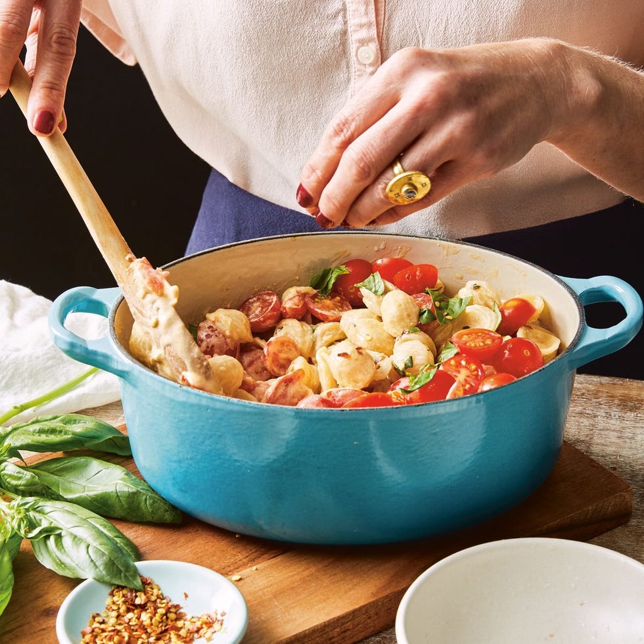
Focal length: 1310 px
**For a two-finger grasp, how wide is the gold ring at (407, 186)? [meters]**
The gold ring at (407, 186) measures 0.024 m across.

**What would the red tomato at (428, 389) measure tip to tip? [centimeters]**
Lengthwise, the red tomato at (428, 389) comes in at around 3.4 cm.

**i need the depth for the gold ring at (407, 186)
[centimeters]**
Along the camera's viewing axis, the gold ring at (407, 186) is 69.1 cm out.

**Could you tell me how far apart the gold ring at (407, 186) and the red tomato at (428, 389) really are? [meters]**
The vector from the gold ring at (407, 186) to the red tomato at (428, 389) has a length of 0.108 m.

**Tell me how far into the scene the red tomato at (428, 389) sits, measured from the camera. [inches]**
From the viewpoint of this photo, the red tomato at (428, 389) is 26.6 in away.

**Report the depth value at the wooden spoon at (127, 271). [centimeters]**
The estimated depth of the wooden spoon at (127, 271) from the camera is 69.0 cm.

